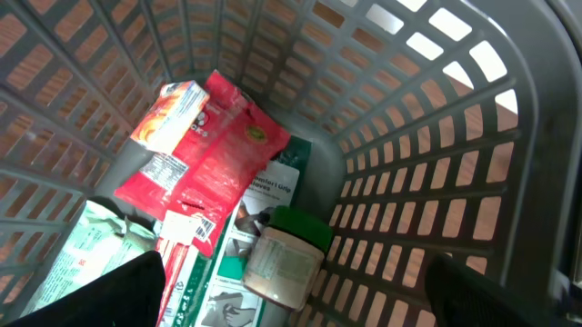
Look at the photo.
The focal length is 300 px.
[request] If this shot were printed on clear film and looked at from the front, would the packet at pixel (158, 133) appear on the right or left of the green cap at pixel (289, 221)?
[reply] left
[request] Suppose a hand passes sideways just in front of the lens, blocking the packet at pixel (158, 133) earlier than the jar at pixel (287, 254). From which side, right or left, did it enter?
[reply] left
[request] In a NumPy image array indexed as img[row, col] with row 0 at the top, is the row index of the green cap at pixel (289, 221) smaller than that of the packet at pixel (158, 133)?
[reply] no
